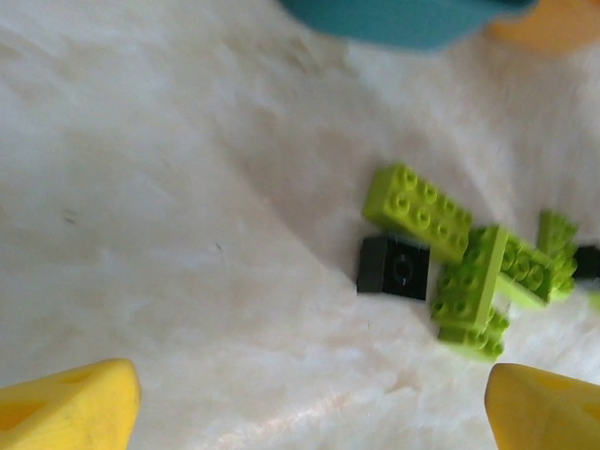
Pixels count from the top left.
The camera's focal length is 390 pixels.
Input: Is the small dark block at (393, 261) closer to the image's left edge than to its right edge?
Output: no
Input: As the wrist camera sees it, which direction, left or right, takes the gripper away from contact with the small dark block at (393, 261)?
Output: left
